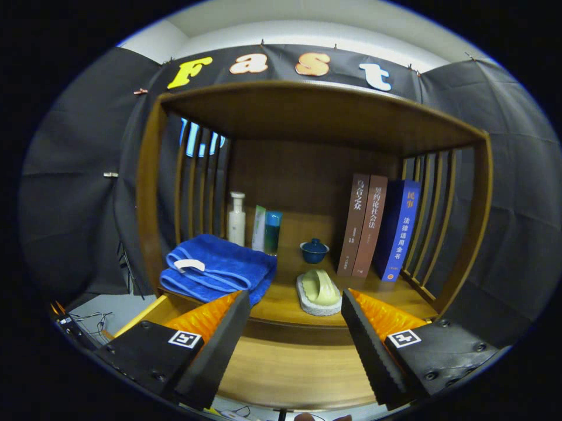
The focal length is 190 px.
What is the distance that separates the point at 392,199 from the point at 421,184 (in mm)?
94

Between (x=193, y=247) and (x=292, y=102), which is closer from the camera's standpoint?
(x=292, y=102)

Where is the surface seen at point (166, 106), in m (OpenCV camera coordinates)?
(-0.204, -0.208, 0.240)

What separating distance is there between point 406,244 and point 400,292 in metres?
0.124

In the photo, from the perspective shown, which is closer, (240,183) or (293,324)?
(293,324)

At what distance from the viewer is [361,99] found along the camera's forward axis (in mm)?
200

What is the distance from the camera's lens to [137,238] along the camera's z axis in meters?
1.011

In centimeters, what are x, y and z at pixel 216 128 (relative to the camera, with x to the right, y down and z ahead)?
(-16.8, -24.0, 43.3)

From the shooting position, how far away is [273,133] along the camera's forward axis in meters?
0.469

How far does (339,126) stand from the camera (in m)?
0.342

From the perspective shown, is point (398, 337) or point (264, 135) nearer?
point (398, 337)

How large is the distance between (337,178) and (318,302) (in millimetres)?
403

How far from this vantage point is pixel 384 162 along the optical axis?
512 millimetres

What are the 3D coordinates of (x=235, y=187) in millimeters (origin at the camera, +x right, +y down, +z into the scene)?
(-144, -81, 583)

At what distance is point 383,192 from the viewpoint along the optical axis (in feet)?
1.210

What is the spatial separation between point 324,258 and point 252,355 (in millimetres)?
346

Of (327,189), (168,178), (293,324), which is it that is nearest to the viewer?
(293,324)

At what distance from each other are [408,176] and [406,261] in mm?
293

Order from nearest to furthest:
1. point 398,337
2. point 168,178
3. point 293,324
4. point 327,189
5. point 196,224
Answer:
point 398,337 < point 293,324 < point 196,224 < point 327,189 < point 168,178

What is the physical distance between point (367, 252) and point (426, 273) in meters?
0.150

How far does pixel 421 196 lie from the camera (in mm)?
370

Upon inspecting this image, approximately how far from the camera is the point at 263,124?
0.389 meters

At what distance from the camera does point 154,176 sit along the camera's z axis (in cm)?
26.6
